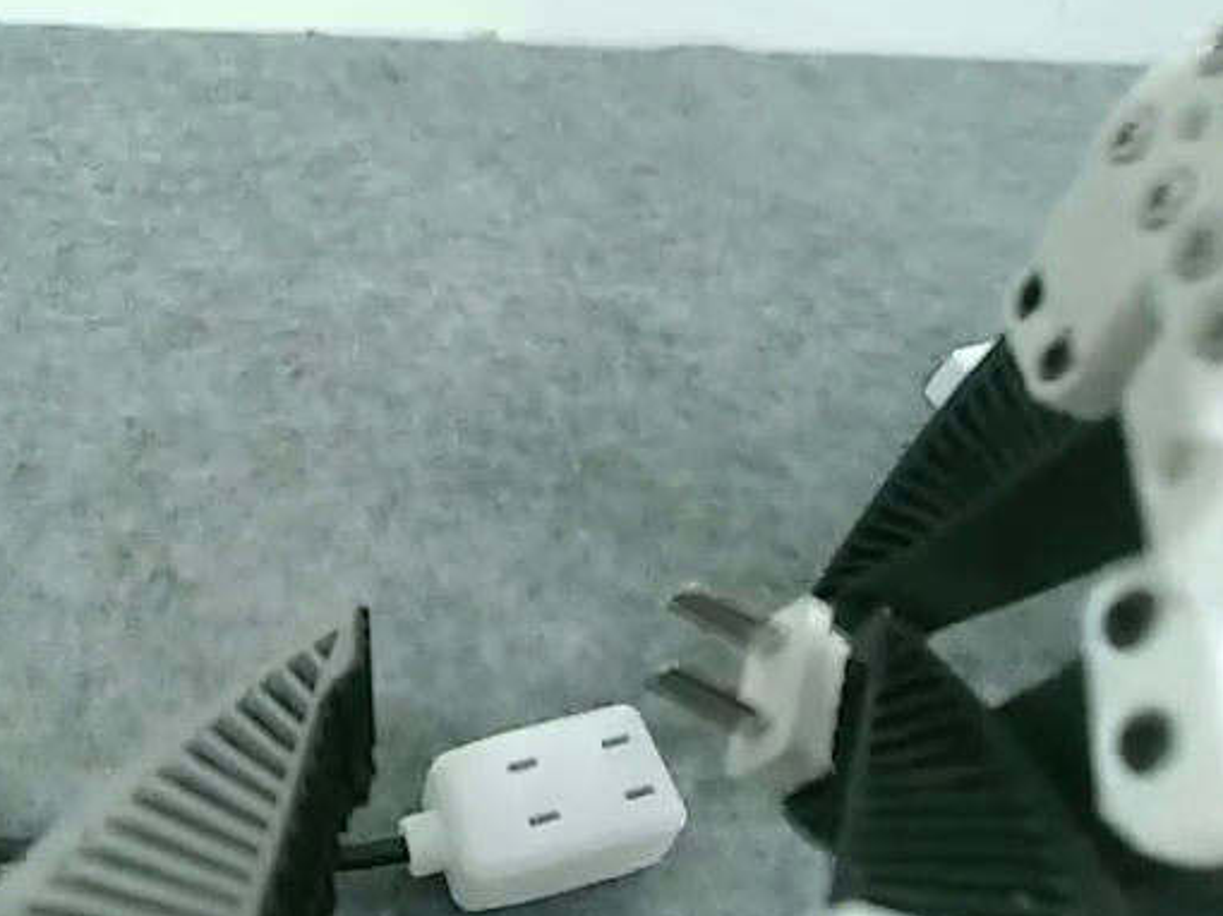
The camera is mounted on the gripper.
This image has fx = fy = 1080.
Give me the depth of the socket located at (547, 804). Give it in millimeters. Depth: 217 mm.
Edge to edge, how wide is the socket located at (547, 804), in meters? I'd estimate 0.033 m.
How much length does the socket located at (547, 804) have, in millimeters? It's 56 mm long.
